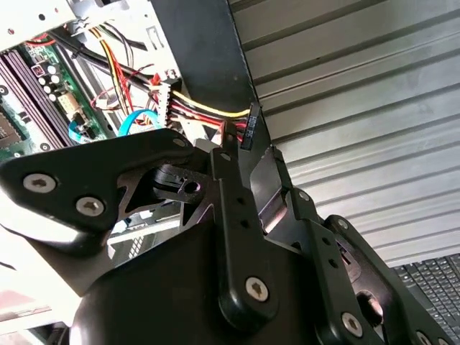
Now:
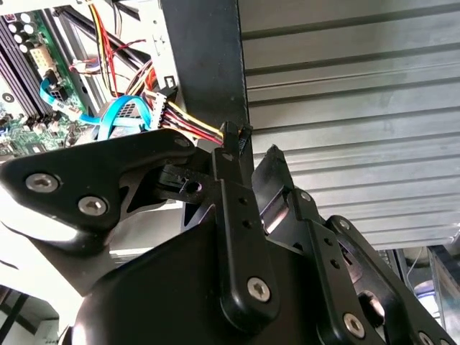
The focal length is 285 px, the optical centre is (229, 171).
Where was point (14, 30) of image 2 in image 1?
[43, 82]
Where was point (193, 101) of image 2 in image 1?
[197, 90]
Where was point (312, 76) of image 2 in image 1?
[327, 71]
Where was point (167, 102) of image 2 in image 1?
[172, 91]
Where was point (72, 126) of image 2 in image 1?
hidden
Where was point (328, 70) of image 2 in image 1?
[342, 61]
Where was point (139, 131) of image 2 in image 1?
hidden
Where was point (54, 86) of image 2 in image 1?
[82, 128]
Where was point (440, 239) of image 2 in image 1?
out of view
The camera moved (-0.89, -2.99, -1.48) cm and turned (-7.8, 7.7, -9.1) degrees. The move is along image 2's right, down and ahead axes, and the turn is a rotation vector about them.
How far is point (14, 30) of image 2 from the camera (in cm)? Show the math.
Match in image 1: (43, 82)
Lens distortion: small
Corrected for the turn = (43, 82) rotated by (7.8, -7.7, 9.1) degrees = (-9, -13)
Disparity in y = -13 - 30 = -43 px
Pixels from centre = -13 - 171 = -184 px
Depth = (focal length · move down - pixels from centre · move ahead) / disparity = (285 · (-2.99) - (-184) · (-1.48)) / (-43) = (-852.15 - 272.32) / (-43) = -1124.47 / (-43) = 26.2 cm
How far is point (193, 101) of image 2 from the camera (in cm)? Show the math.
Match in image 1: (197, 90)
Lens distortion: small
Corrected for the turn = (197, 90) rotated by (7.8, -7.7, 9.1) degrees = (172, 36)
Disparity in y = 36 - 101 = -65 px
Pixels from centre = 36 - 171 = -135 px
Depth = (focal length · move down - pixels from centre · move ahead) / disparity = (285 · (-2.99) - (-135) · (-1.48)) / (-65) = (-852.15 - 199.8) / (-65) = -1051.95 / (-65) = 16.2 cm
